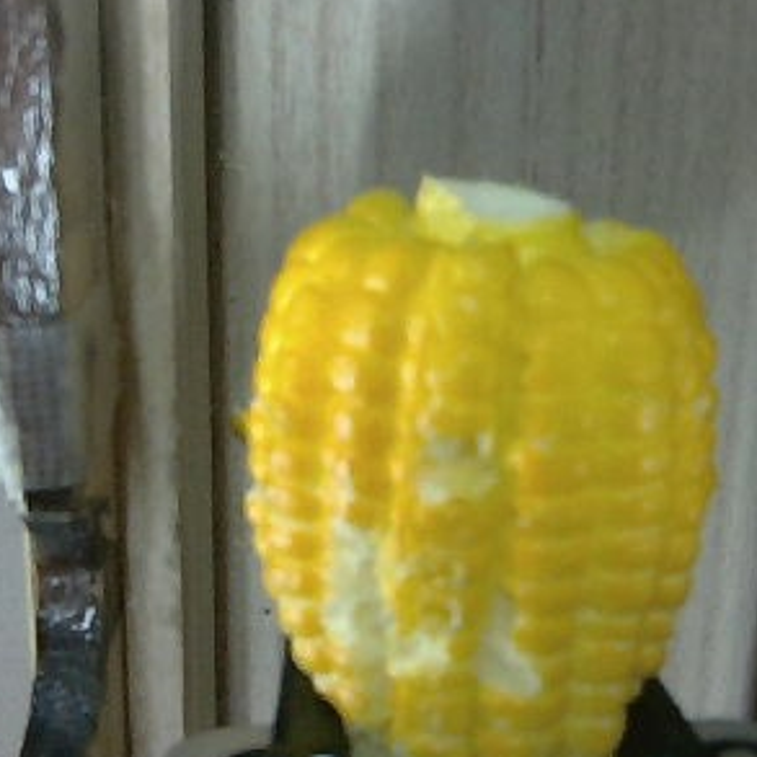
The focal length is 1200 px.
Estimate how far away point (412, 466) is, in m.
0.11
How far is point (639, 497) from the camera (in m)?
0.11
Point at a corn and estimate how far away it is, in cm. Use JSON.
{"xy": [476, 425], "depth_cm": 10.8}
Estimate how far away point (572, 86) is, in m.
0.20
